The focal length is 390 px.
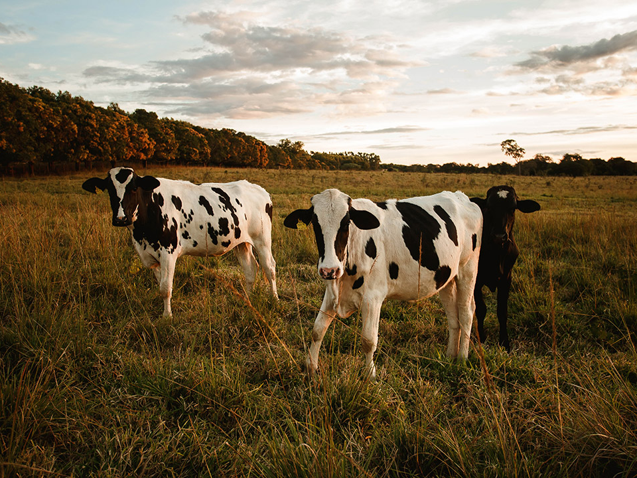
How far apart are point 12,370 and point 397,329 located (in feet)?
13.1

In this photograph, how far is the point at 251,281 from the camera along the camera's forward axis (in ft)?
22.6

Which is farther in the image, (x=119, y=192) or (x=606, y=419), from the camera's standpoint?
(x=119, y=192)

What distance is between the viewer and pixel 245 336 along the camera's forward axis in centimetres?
459

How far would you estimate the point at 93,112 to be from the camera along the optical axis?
137 ft

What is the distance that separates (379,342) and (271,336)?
126cm

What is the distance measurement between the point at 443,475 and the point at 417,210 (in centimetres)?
255

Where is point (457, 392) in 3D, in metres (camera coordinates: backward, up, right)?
(-3.53, -1.41, 1.28)

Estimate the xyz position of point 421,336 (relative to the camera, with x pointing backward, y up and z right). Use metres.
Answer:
(-4.87, -1.23, 1.30)

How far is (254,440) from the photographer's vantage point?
108 inches

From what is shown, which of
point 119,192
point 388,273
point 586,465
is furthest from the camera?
point 119,192

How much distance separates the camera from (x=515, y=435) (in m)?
2.08

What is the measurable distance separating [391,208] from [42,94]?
52704mm

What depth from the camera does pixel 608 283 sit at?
619 centimetres

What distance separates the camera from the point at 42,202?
13.5 m

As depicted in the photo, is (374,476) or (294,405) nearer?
(374,476)

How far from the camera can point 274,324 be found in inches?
191

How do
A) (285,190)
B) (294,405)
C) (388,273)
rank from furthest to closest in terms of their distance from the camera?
(285,190) → (388,273) → (294,405)

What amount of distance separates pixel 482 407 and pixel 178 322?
3.59 meters

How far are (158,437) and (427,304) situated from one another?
4279 mm

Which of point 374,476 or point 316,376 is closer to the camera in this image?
point 374,476

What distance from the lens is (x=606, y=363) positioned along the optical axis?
383cm

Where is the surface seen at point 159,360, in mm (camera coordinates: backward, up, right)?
(-3793, -1182, -1549)
